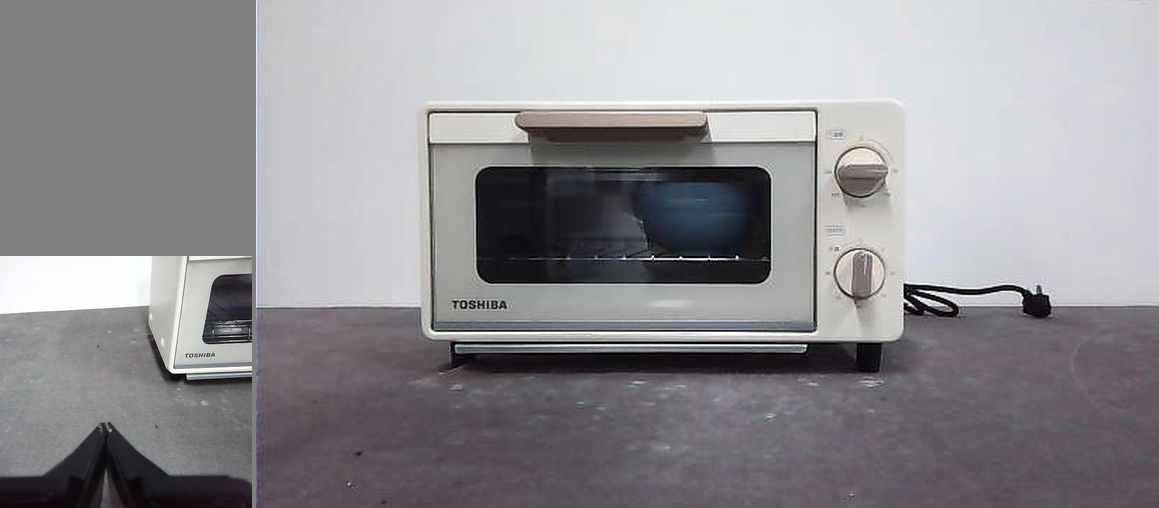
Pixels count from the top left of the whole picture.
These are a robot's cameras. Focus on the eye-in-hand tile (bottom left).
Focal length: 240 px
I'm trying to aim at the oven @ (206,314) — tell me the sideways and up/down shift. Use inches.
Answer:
5.0 right / 1.8 up
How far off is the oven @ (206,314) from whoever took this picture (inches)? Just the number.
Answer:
12.0
